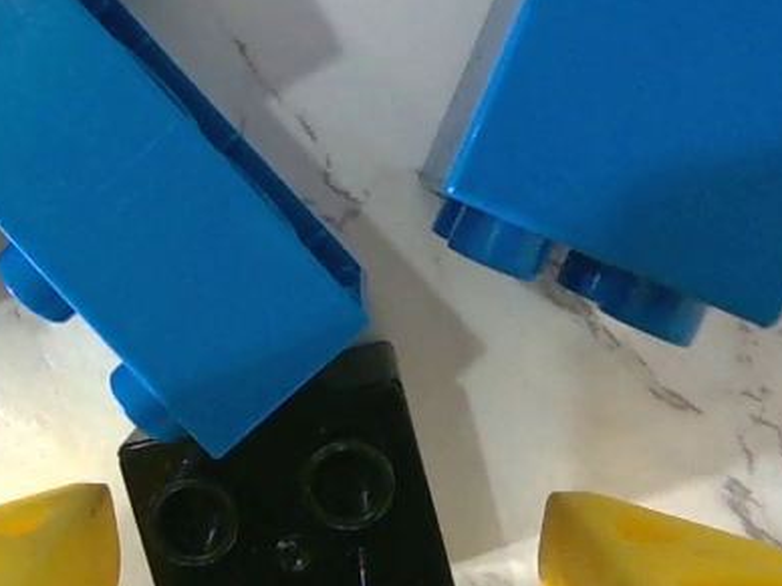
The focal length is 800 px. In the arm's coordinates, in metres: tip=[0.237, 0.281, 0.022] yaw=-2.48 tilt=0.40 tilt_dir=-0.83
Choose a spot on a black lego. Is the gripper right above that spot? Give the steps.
Black lego: at (297, 542)
Where the gripper would land: (331, 529)
Offset right in the image ≈ -0.003 m
Offset up in the image ≈ 0.003 m
Image right, in the arm's axes = (cos(yaw), sin(yaw)) = (cos(-2.48), sin(-2.48)) = (-0.789, -0.614)
Image up, in the arm's axes = (-sin(yaw), cos(yaw)) = (0.614, -0.789)
Move = offset right · image right + offset up · image up = -0.003 · (-0.789, -0.614) + 0.003 · (0.614, -0.789) = (0.004, -0.001) m
Target = tip + move = (0.237, 0.281) + (0.004, -0.001) = (0.241, 0.280) m
Distance to move = √(0.004² + (-0.001)²) = 0.004 m
Lined up (within 0.02 m)? 0.004 < 0.02, so yes
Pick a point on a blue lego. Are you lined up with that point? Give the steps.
Blue lego: at (115, 198)
Where the gripper would land: (331, 529)
Offset right in the image ≈ -0.018 m
Offset up in the image ≈ 0.039 m
Image right, in the arm's axes = (cos(yaw), sin(yaw)) = (cos(-2.48), sin(-2.48)) = (-0.789, -0.614)
Image up, in the arm's axes = (-sin(yaw), cos(yaw)) = (0.614, -0.789)
Move = offset right · image right + offset up · image up = -0.018 · (-0.789, -0.614) + 0.039 · (0.614, -0.789) = (0.038, -0.020) m
Target = tip + move = (0.237, 0.281) + (0.038, -0.020) = (0.275, 0.261) m
Distance to move = √(0.038² + (-0.020)²) = 0.043 m
Lined up (within 0.02 m)? 0.043 ≥ 0.02, so no
